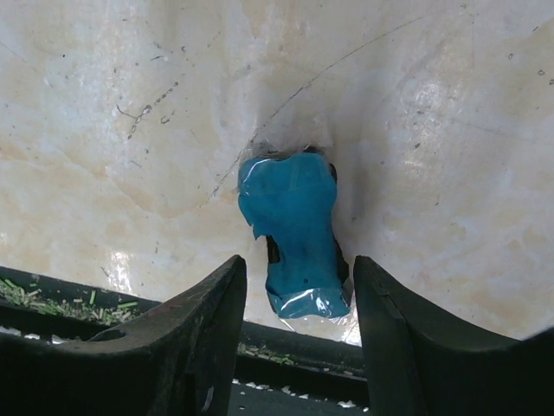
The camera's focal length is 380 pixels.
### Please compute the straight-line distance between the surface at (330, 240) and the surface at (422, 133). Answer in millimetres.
Going straight from the surface at (330, 240) to the surface at (422, 133) covers 54 mm.

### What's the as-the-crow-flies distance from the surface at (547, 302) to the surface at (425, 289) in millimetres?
The estimated distance from the surface at (425, 289) to the surface at (547, 302) is 58 mm.

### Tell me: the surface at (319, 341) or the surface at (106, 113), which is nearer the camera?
Comparing the surface at (319, 341) with the surface at (106, 113), the nearer to the camera is the surface at (106, 113).

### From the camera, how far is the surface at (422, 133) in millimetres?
In this image, the depth of the surface at (422, 133) is roughly 138 mm.

